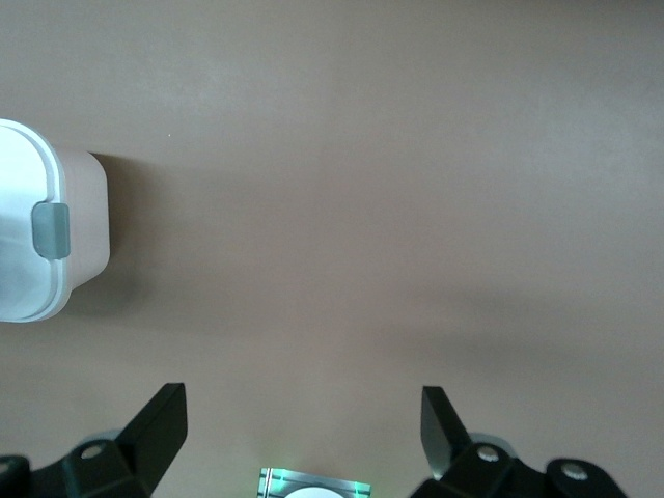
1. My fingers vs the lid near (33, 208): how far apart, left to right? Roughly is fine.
13 inches to the left.
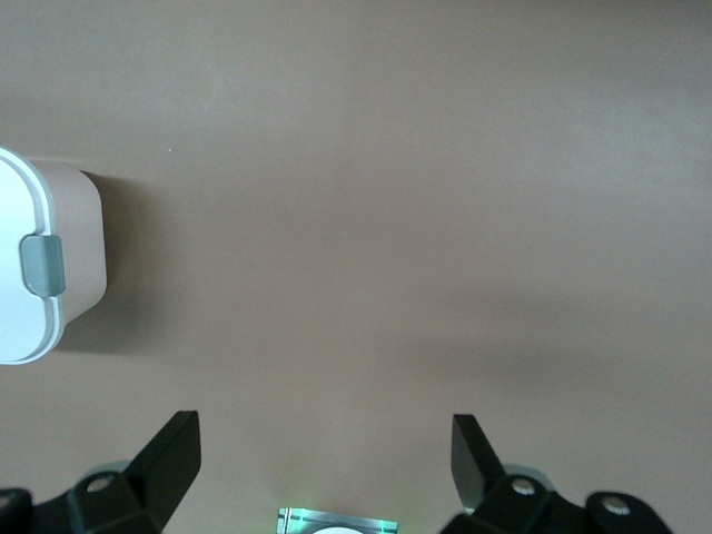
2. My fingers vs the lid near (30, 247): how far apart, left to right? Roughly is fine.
12 inches to the left.
